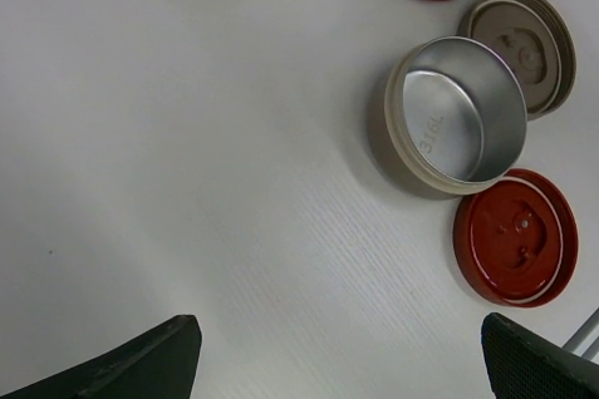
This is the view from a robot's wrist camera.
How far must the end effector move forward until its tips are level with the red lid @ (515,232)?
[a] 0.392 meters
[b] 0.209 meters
[b]
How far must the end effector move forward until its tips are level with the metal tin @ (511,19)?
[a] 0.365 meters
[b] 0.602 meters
[a]
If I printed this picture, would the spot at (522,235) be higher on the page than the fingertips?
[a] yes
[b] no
[a]
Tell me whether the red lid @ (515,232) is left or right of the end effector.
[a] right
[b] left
[a]
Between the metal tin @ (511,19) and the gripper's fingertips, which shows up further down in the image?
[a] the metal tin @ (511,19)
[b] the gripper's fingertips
[b]
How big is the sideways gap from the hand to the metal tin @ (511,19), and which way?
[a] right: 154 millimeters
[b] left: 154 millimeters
[a]
